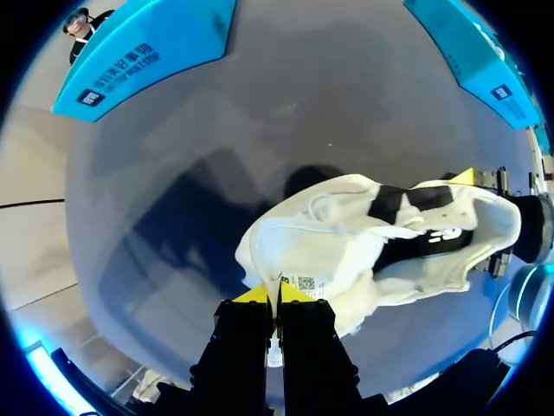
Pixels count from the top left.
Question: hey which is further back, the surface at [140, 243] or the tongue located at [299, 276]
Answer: surface at [140, 243]

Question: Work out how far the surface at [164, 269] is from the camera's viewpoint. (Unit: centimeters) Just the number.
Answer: 21.5

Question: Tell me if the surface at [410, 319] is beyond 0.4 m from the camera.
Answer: no

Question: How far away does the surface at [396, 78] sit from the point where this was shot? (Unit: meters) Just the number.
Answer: 0.156

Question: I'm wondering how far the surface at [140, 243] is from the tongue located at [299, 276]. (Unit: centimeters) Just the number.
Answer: 24.1

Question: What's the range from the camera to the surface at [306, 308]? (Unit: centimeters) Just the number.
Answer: 8.1

